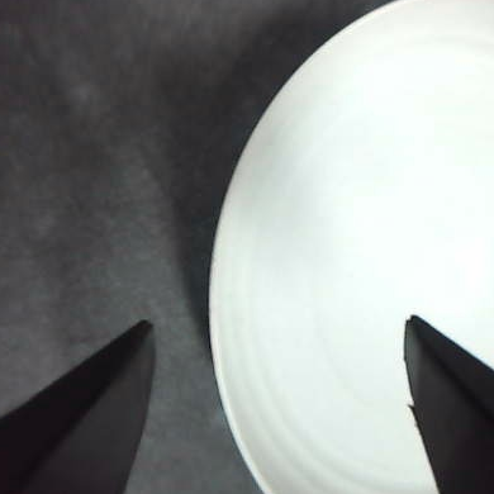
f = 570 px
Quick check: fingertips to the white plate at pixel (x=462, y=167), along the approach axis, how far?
4.5 inches
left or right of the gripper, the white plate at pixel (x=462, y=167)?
Right
